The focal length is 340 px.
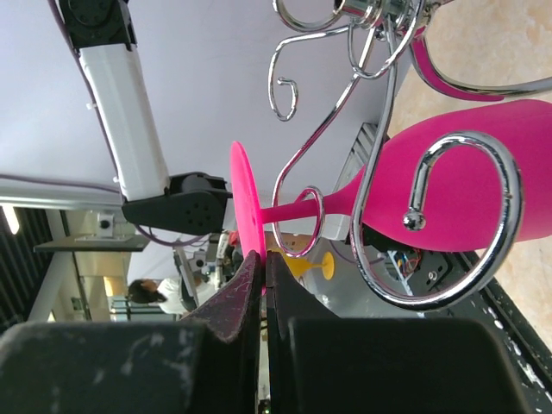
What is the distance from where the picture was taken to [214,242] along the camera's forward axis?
1.00 meters

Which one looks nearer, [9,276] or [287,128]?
[287,128]

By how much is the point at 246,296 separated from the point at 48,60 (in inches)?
27.63

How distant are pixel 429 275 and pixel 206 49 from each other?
1.819 ft

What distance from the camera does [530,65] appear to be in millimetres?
409

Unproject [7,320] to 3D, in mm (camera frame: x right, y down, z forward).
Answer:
(-2467, 1016, 3068)

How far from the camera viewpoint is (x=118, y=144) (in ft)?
1.32

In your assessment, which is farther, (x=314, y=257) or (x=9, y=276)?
(x=9, y=276)

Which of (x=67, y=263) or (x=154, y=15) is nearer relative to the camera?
(x=154, y=15)

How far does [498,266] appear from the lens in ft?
0.23

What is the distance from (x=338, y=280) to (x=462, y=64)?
1.795 ft

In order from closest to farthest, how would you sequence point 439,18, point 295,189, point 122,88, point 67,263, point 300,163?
point 122,88, point 439,18, point 300,163, point 295,189, point 67,263

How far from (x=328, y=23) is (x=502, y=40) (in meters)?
0.44

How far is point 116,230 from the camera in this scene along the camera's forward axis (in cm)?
81.7

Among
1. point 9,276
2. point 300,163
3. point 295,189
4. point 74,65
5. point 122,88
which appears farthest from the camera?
point 9,276

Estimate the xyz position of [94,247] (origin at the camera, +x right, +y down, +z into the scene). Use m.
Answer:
(-0.382, 0.080, 0.707)

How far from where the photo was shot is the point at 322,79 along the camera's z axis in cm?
69.4

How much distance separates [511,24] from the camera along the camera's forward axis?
0.43 meters

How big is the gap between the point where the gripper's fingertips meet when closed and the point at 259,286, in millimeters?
41

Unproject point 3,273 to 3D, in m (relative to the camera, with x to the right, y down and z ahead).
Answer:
(-2.466, 0.581, 3.027)

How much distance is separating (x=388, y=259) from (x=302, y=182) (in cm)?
33.4

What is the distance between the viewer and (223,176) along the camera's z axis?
831 mm

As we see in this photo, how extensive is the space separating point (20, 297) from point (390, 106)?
4.15 m

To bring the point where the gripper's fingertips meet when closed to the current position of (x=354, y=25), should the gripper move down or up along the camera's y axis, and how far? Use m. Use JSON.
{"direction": "up", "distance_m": 0.113}

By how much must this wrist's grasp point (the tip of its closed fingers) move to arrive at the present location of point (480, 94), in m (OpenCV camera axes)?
(0.124, -0.088, 0.047)

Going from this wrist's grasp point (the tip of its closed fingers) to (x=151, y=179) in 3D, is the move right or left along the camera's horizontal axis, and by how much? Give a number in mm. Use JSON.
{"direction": "left", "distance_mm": 155}

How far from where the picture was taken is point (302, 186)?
35.88 inches
